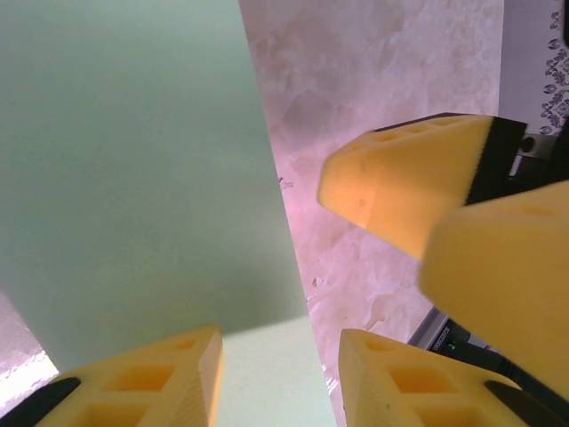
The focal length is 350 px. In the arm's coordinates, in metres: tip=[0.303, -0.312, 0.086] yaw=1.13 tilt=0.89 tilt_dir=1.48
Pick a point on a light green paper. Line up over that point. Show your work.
Light green paper: at (145, 235)
Spot straight below the gripper: (256, 332)
Gap right in the image ≈ -0.026 m
Gap up in the image ≈ 0.032 m
Image right, in the arm's axes = (cos(yaw), sin(yaw)) = (cos(1.13), sin(1.13)) = (0.427, 0.904)
Image up, in the arm's axes = (-sin(yaw), cos(yaw)) = (-0.904, 0.427)
Move = gap right * image right + gap up * image up = -0.026 * (0.427, 0.904) + 0.032 * (-0.904, 0.427) = (-0.040, -0.010) m
Goal = tip + move = (0.303, -0.312) + (-0.040, -0.010) = (0.263, -0.322) m
Length of the move = sqrt((-0.040)^2 + (-0.010)^2) = 0.041 m
Lined up before the move (within 0.02 m)? 0.041 >= 0.02, so no
